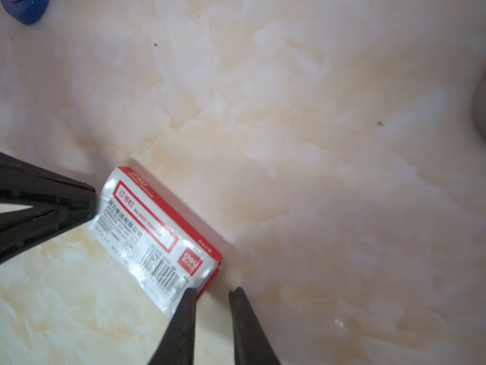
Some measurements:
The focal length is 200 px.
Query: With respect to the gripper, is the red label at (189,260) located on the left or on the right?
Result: left
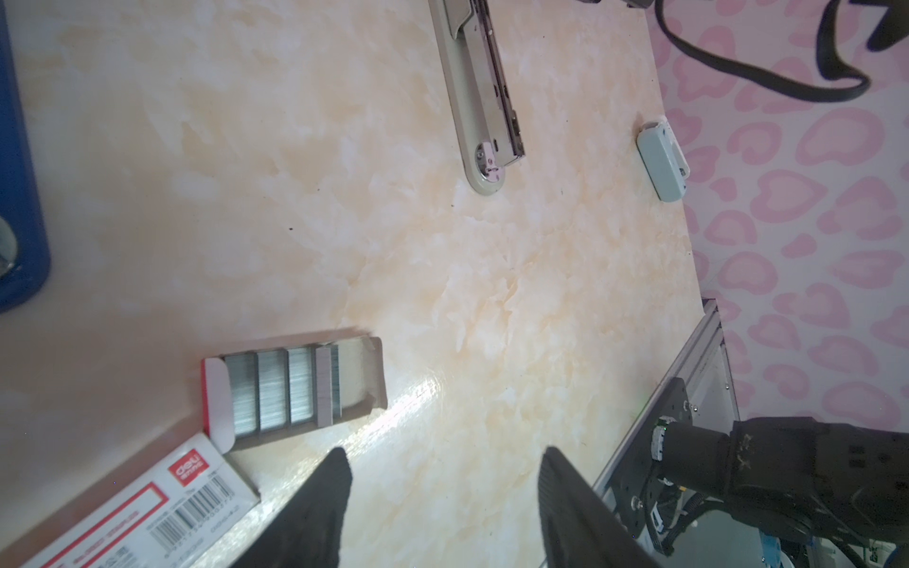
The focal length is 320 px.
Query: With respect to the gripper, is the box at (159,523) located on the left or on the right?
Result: left
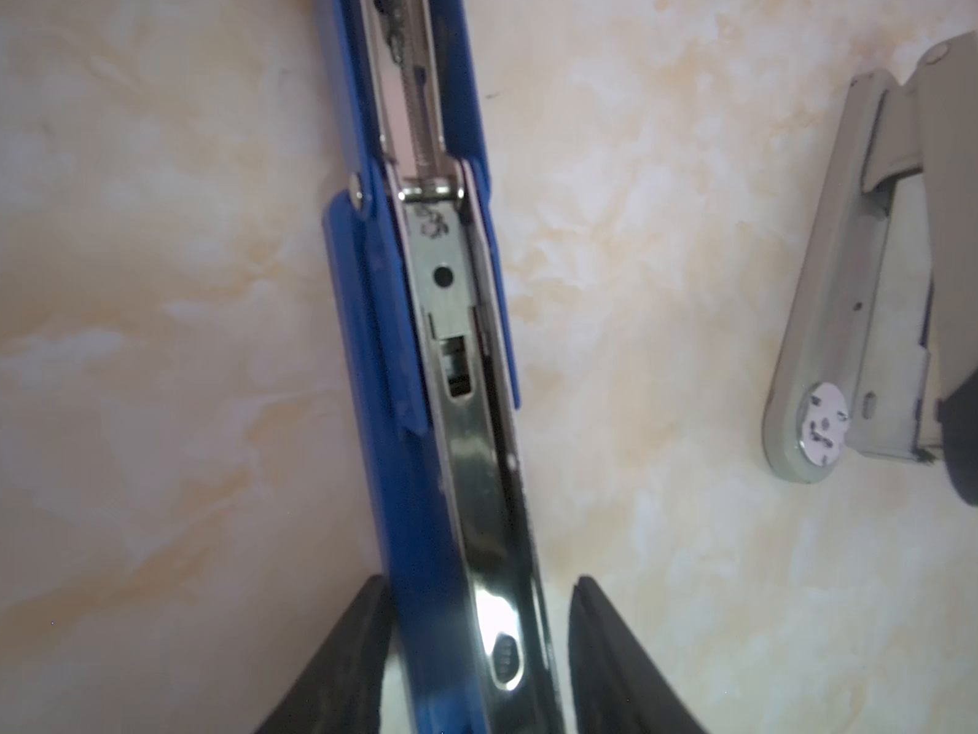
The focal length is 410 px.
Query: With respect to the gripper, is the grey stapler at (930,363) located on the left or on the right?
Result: right
